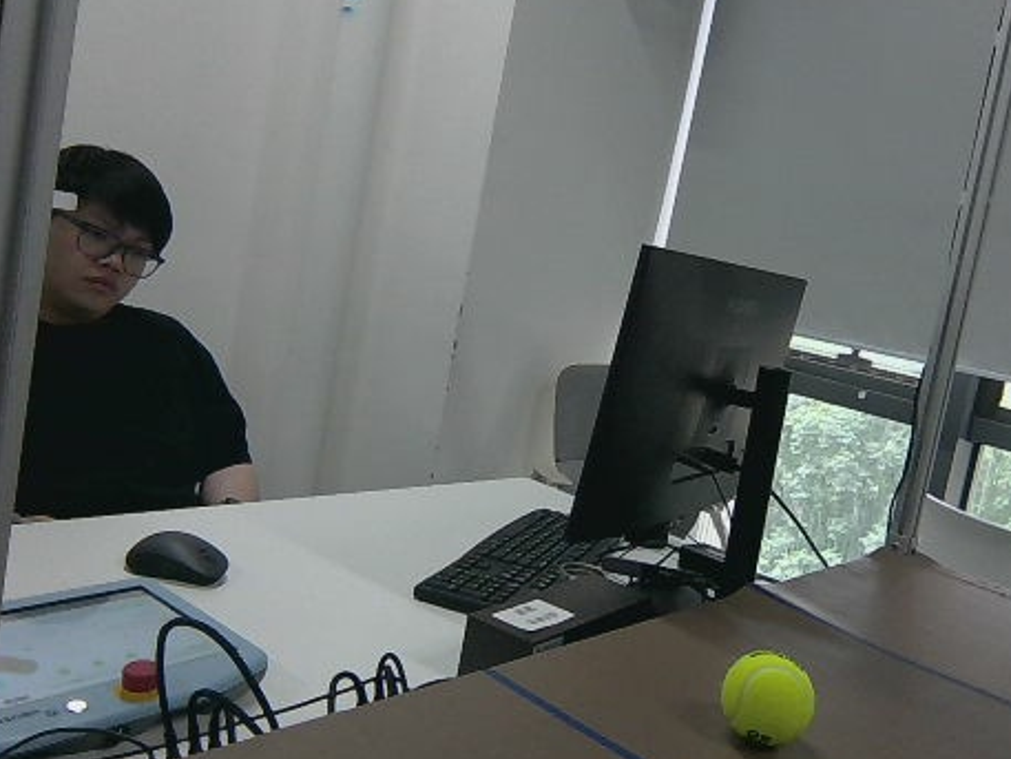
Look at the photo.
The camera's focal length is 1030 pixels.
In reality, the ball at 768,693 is 6.8 centimetres wide.
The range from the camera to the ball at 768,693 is 74.6 centimetres.
